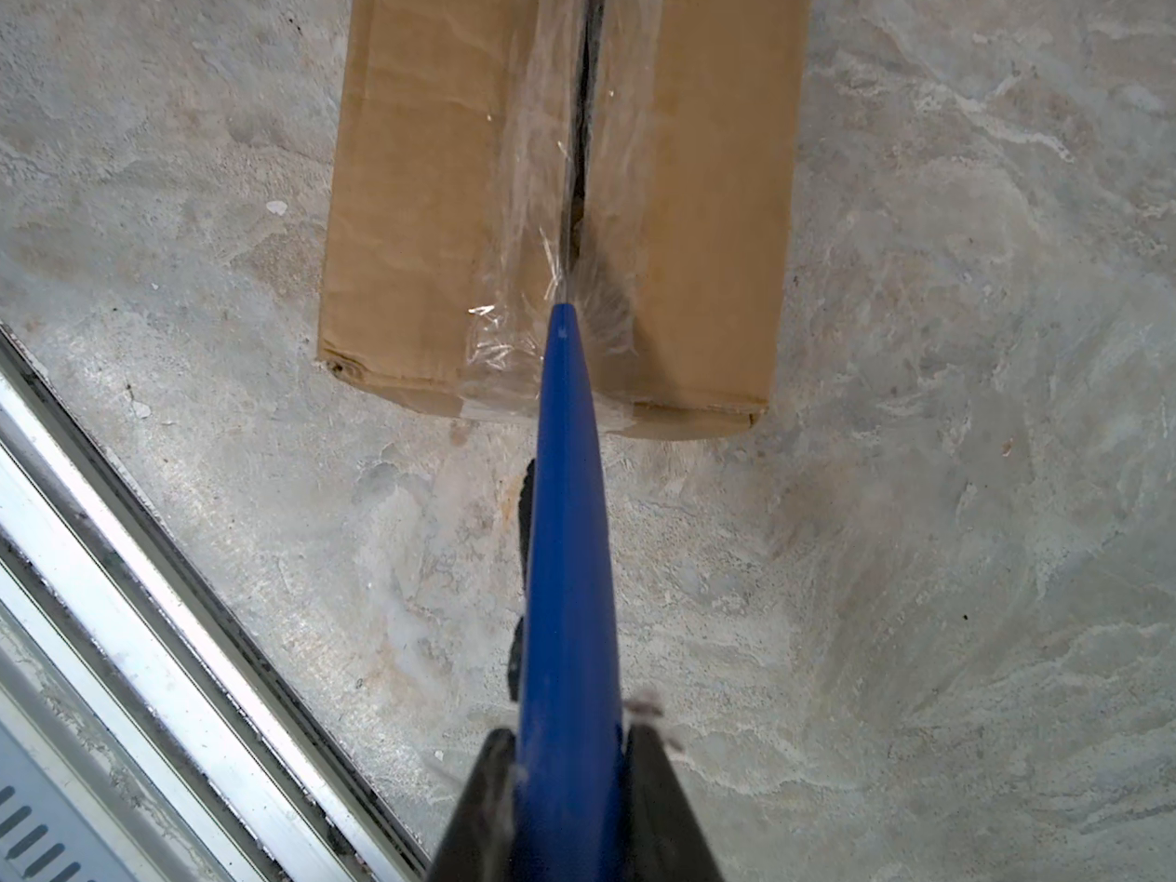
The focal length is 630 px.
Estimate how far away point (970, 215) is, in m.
0.39
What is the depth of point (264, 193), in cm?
30.6
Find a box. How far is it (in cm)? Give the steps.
Location: (434, 143)
Edges: (344, 83), (797, 128)
Span in the image = sqrt((797 - 344)**2 + (128 - 83)**2) = 455 px
Physical span ~ 12.8 cm
Distance from the camera = focal length * physical span / span in the image = 630 * 12.8 / 455 = 17.7 cm
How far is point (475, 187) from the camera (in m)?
0.17
